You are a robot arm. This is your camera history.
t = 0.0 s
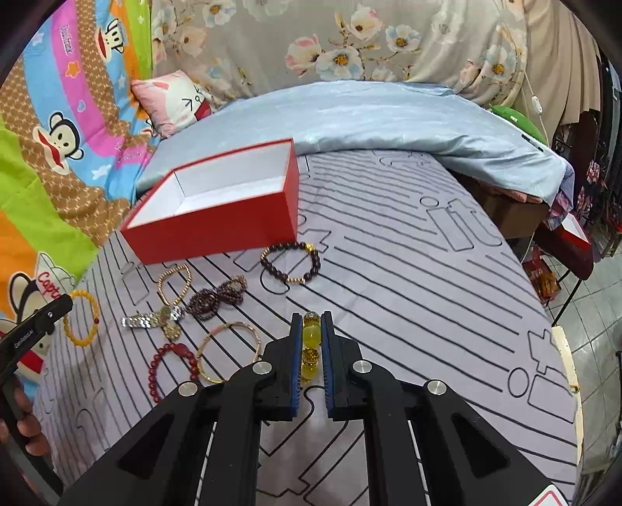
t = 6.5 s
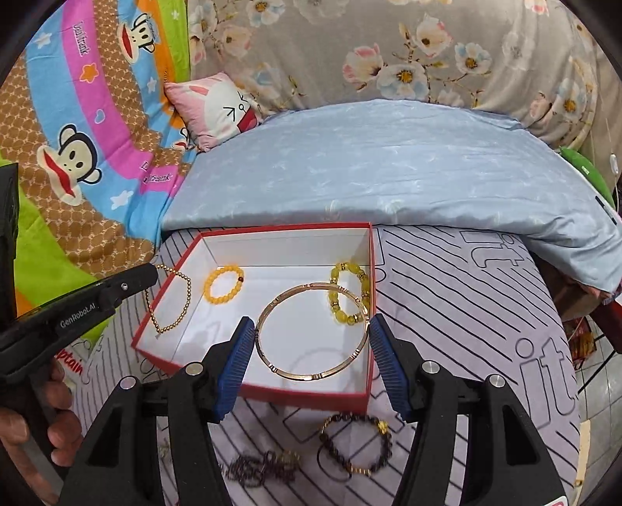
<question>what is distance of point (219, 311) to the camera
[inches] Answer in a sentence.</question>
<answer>Looking through the camera, point (219, 311) is about 11.1 inches away.</answer>
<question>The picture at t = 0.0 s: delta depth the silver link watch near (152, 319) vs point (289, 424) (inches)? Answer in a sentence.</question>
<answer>Measured from the camera, the silver link watch near (152, 319) sits behind point (289, 424) by 2.9 inches.</answer>
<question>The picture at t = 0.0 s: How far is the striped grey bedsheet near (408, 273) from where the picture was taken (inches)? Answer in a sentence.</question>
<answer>The scene depth at the striped grey bedsheet near (408, 273) is 8.4 inches.</answer>
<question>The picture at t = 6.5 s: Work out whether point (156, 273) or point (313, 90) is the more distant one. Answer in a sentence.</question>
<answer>Between point (156, 273) and point (313, 90), the more distant from the lens is point (313, 90).</answer>
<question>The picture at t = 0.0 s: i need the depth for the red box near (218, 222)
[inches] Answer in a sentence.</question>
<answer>Looking through the camera, the red box near (218, 222) is about 9.4 inches away.</answer>
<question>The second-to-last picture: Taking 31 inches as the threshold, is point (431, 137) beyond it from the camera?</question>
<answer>No</answer>
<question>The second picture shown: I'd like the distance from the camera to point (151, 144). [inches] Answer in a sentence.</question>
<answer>The distance between the lens and point (151, 144) is 21.5 inches.</answer>
